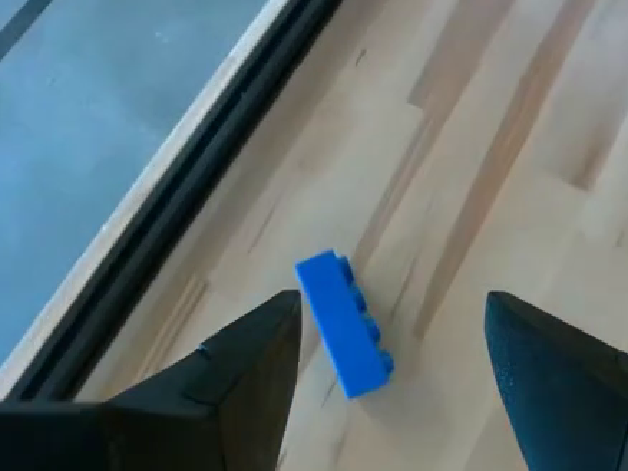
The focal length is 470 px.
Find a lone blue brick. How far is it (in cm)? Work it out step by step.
Pixel: (344, 326)
Endpoints: (317, 255), (373, 389)
Size in the image = sqrt((373 - 317)**2 + (389 - 255)**2) = 145 px
True size ~ 6.4 cm
Distance from the camera = focal length * true size / size in the image = 470 * 6.4 / 145 = 20.7 cm
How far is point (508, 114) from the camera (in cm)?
26.5
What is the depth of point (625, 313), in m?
0.229
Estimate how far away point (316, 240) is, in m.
0.252
